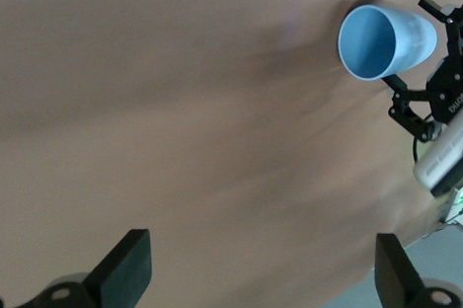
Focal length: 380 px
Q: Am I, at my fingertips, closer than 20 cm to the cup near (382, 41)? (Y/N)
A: N
